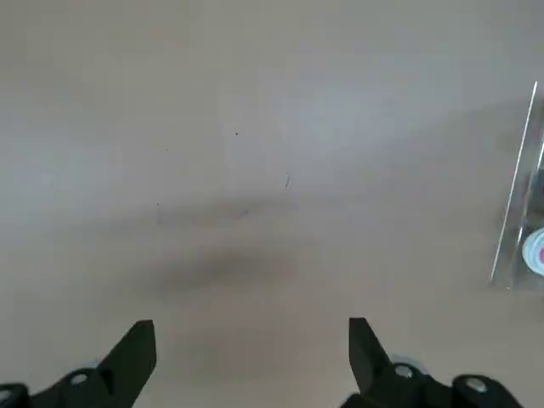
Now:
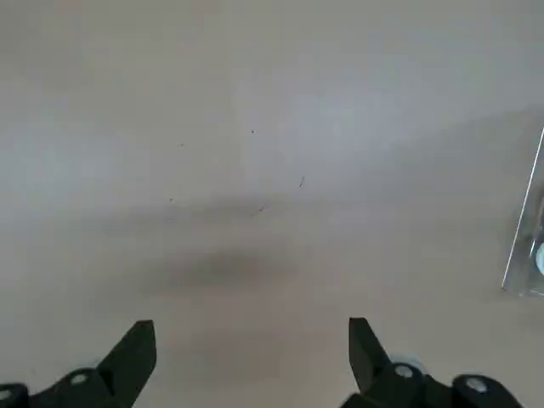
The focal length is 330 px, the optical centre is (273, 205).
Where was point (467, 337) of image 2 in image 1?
[458, 331]
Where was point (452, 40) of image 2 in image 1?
[433, 36]
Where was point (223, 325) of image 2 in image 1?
[214, 327]
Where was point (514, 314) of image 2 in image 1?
[504, 307]
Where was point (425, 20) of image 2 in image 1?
[405, 18]
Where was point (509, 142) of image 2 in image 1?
[493, 136]
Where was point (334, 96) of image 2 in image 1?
[317, 96]
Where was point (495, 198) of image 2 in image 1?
[481, 193]
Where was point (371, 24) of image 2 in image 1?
[352, 23]
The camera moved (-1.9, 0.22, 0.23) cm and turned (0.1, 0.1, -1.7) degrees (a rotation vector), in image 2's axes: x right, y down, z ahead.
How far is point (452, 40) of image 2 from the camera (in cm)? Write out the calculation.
Match in image 1: (433, 36)
Lens distortion: small
With the camera's turn undone = (433, 36) rotated by (-0.1, -0.1, 1.7) degrees = (437, 42)
Disparity in x = 437 - 452 = -15 px
Pixels from centre = 437 - 273 = 164 px
Depth = (focal length × move right - pixels from centre × move ahead) / disparity = (330 × (-1.9) - 164 × 0.23) / (-15) = (-627 - 37.72) / (-15) = -664.72 / (-15) = 44.3 cm
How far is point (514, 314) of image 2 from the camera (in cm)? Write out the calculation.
Match in image 1: (504, 307)
Lens distortion: small
With the camera's turn undone = (504, 307) rotated by (-0.1, -0.1, 1.7) degrees = (500, 314)
Disparity in x = 500 - 514 = -14 px
Pixels from centre = 500 - 273 = 227 px
Depth = (focal length × move right - pixels from centre × move ahead) / disparity = (330 × (-1.9) - 227 × 0.23) / (-14) = (-627 - 52.21) / (-14) = -679.21 / (-14) = 48.5 cm
